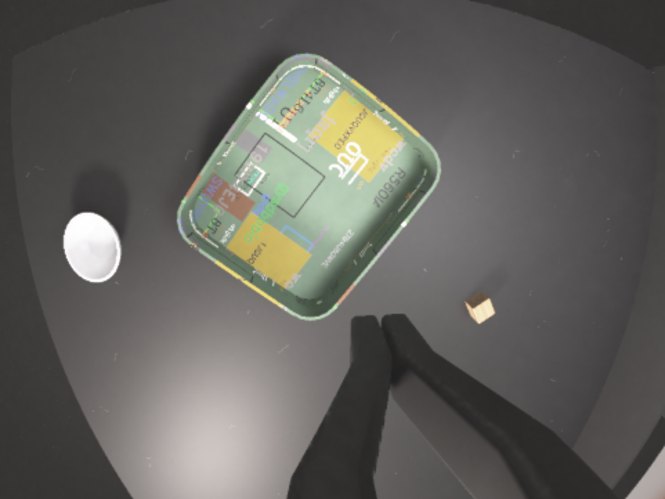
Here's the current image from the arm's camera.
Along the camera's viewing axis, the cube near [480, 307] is 15.3 inches out.
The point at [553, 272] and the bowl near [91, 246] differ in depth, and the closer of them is the bowl near [91, 246].
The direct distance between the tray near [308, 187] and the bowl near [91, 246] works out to 11.0 inches.
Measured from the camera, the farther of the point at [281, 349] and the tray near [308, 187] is the point at [281, 349].
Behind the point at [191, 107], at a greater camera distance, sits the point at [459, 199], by 2.2 inches.
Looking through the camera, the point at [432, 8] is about 12.3 inches away.
